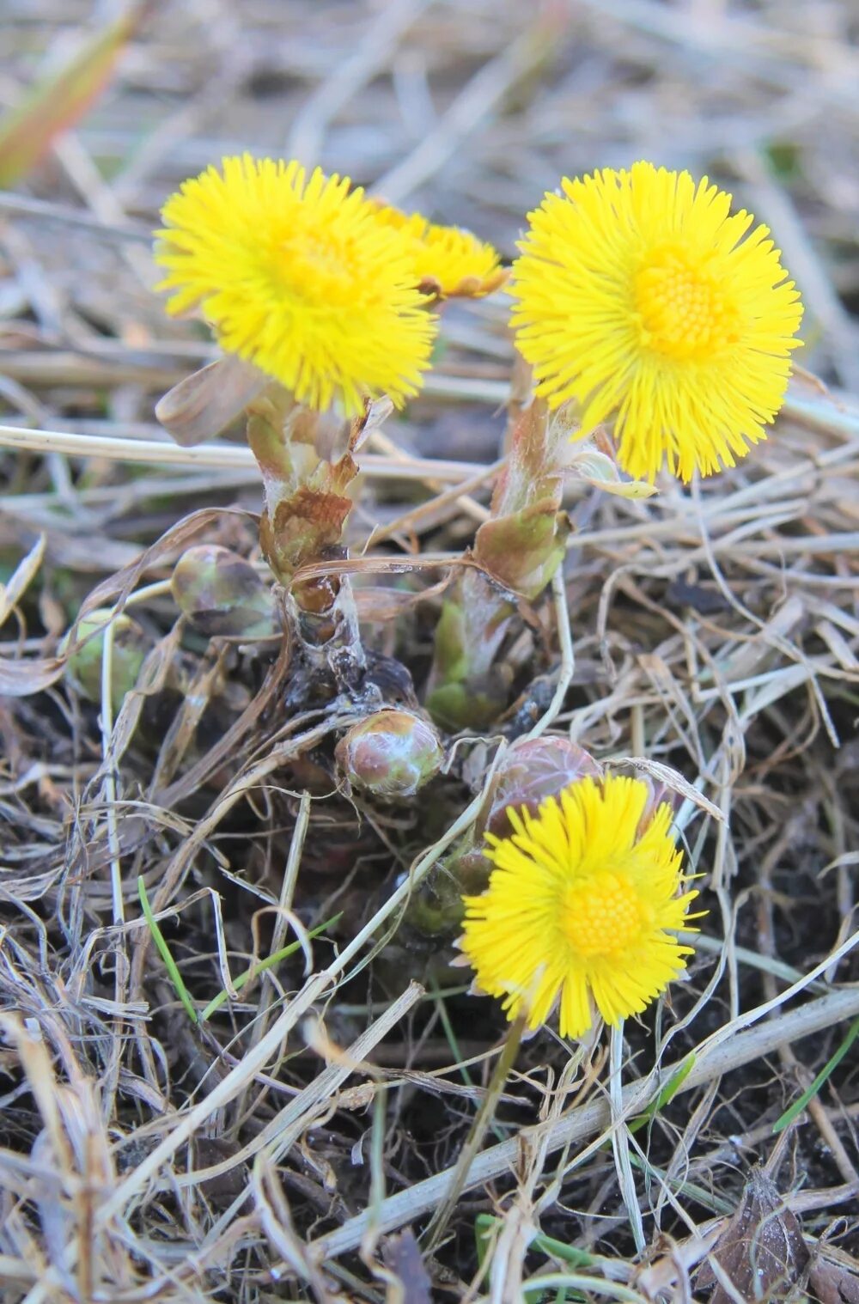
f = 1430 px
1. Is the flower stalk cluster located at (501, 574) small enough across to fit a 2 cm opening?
Yes
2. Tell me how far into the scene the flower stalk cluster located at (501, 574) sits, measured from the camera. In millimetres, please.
146
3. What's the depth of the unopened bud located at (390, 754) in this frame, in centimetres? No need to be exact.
13
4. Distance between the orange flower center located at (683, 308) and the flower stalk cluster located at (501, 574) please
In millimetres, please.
35
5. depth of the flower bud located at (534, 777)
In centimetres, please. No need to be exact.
13
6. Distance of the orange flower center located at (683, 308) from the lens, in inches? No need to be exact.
5
